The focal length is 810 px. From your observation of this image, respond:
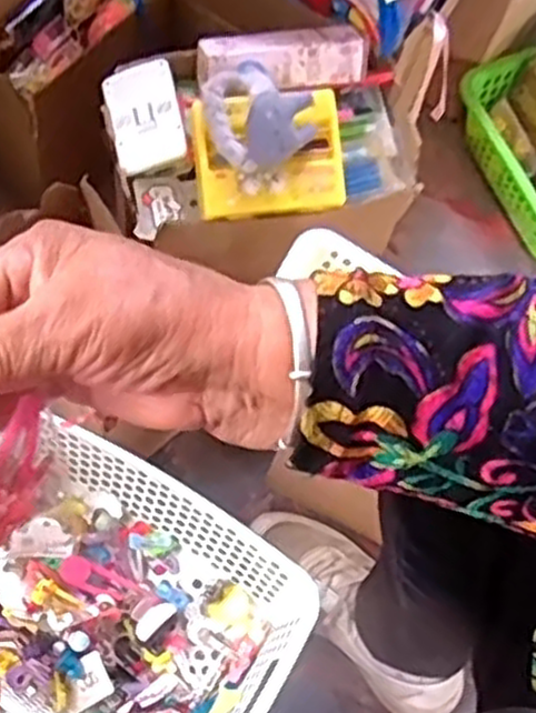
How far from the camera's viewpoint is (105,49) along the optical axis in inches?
32.30

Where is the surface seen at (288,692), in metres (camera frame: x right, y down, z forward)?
(0.022, 0.315, 0.725)

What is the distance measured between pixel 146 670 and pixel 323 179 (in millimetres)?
418

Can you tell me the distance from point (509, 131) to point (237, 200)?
0.477m

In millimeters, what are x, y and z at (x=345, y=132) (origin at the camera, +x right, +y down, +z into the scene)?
(59, -177, 737)

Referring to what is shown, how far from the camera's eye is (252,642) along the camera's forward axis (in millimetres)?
635

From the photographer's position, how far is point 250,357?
28.2cm

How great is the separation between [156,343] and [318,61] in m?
0.519

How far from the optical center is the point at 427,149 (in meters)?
1.077

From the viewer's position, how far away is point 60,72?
80.9 centimetres

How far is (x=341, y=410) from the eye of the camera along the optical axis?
11.30 inches

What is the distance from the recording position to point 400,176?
0.744 m

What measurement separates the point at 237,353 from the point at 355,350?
39 millimetres

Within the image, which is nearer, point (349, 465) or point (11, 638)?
point (349, 465)

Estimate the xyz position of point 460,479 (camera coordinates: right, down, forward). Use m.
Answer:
(0.070, 0.046, 0.304)

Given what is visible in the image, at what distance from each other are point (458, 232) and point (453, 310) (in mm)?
739

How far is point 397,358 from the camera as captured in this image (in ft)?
0.939

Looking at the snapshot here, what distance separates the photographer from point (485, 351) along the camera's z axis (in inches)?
11.58
